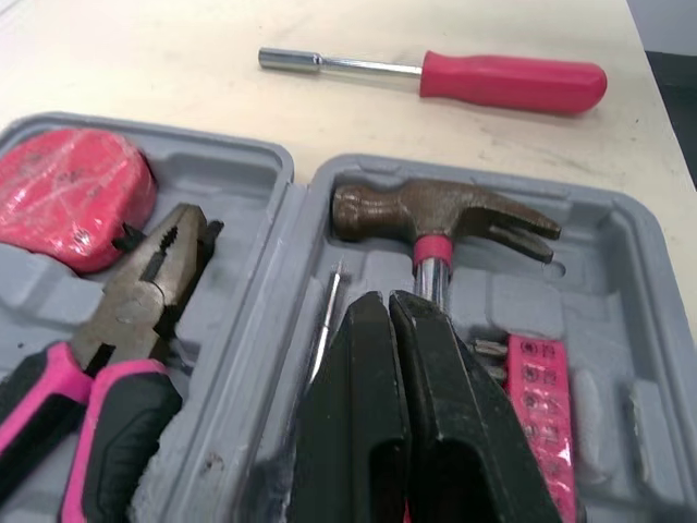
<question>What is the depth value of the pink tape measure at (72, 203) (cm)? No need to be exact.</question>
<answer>Approximately 15cm.</answer>
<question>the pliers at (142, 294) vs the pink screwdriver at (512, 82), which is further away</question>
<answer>The pink screwdriver.</answer>
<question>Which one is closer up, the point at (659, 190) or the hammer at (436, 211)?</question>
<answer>The hammer at (436, 211).</answer>
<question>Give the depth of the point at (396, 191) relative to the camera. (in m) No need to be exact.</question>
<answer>Approximately 0.16m.</answer>
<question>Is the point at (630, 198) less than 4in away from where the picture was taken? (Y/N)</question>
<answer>N.</answer>
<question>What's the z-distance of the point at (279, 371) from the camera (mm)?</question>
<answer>Approximately 116mm.</answer>
